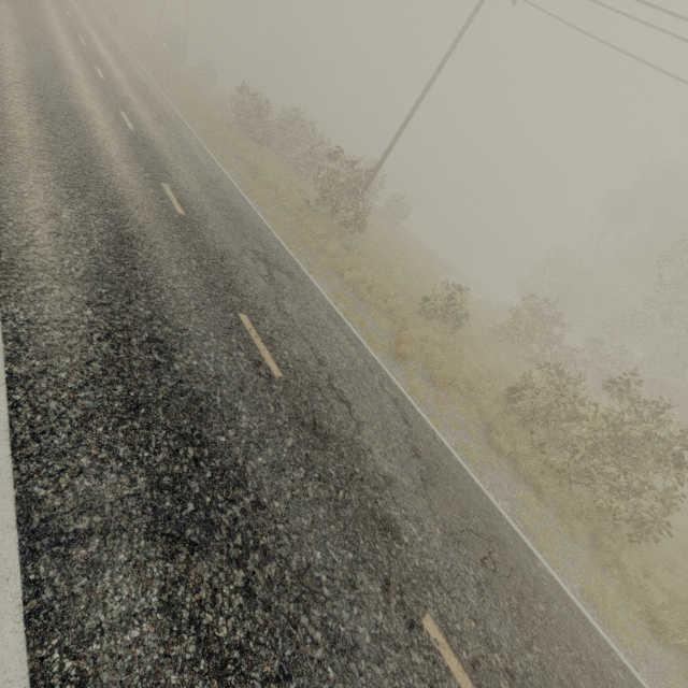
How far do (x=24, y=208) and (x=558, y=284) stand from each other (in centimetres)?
3308

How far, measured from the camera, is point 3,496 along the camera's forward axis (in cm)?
311

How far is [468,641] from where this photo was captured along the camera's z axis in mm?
4371

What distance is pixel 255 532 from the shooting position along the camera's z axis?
3973mm

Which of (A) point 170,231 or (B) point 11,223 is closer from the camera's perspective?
(B) point 11,223

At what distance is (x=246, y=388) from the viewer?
221 inches

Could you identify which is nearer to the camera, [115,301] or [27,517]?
[27,517]

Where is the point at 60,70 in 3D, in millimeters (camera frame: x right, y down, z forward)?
(-10480, -10122, 12727)

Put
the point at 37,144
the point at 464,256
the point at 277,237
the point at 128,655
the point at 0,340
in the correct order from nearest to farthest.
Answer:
1. the point at 128,655
2. the point at 0,340
3. the point at 37,144
4. the point at 277,237
5. the point at 464,256

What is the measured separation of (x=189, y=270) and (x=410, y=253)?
733 inches

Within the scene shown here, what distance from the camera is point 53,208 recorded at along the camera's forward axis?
21.4 ft

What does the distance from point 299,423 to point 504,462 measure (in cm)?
637

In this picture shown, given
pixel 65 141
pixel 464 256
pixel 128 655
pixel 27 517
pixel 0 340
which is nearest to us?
pixel 128 655

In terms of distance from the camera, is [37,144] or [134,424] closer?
[134,424]

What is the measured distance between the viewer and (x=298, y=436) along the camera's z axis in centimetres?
541

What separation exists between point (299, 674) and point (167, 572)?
1.57 m

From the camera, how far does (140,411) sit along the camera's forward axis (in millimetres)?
4363

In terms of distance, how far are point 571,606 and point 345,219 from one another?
53.3 feet

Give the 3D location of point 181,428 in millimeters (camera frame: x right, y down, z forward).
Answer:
(-2118, 1097, 4473)

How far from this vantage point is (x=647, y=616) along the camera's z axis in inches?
285

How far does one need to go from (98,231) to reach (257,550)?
6527mm

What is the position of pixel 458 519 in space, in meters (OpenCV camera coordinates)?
(2.02, 3.10, 6.06)
